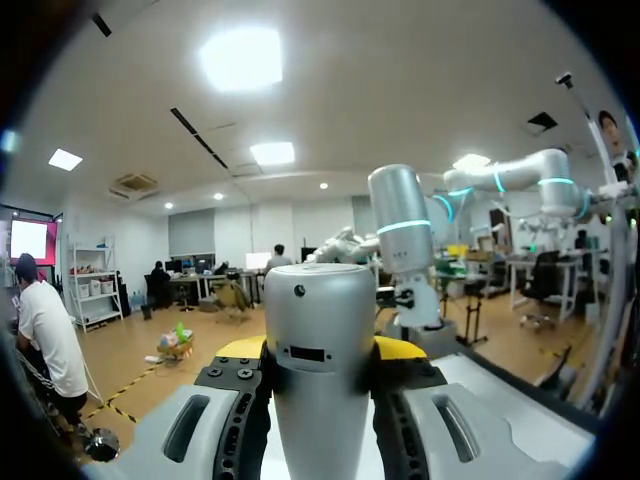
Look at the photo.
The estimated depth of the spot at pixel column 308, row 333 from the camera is 0.07 m.
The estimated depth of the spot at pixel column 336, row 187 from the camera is 4.56 m.
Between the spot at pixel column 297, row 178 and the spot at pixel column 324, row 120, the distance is 1.76 m.
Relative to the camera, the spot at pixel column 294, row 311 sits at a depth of 0.07 m.
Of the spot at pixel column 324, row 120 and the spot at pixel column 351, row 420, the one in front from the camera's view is the spot at pixel column 351, row 420.
